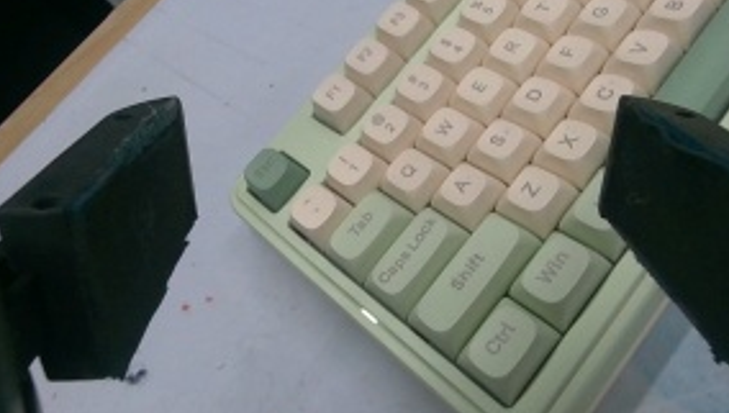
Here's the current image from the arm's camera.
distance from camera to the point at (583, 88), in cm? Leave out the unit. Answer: 17.3
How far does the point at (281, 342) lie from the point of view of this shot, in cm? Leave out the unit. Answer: 20.9
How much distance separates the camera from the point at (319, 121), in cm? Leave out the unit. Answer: 21.3
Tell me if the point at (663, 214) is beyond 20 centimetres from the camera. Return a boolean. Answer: False
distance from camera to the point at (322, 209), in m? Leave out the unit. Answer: 0.185
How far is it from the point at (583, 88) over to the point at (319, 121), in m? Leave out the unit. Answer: 0.096
